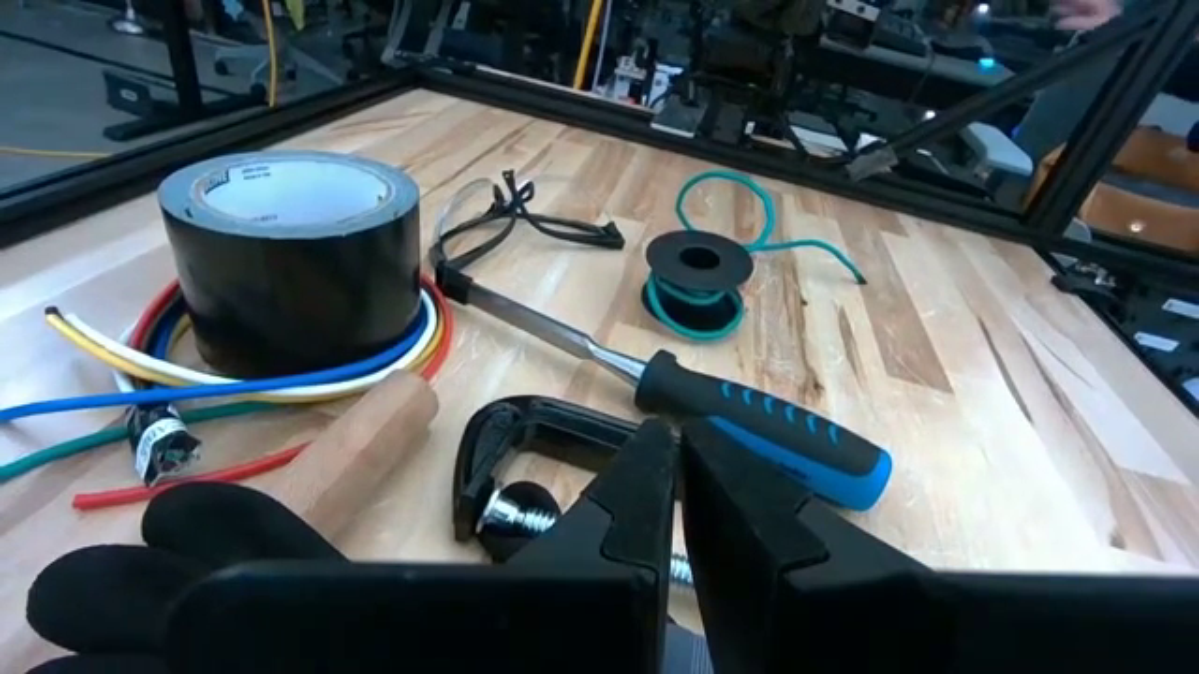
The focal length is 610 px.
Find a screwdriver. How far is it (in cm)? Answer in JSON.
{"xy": [838, 465], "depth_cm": 26.3}
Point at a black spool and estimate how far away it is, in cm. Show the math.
Position in the image: (701, 264)
Endpoints: (651, 278), (736, 288)
Size in the image = sqrt((736 - 651)**2 + (288 - 278)**2) = 86 px
True size ~ 5.2 cm
Distance = focal length * true size / size in the image = 610 * 5.2 / 86 = 36.9 cm
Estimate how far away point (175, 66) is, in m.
2.482
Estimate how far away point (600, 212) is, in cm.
50.9
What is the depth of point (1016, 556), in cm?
27.6
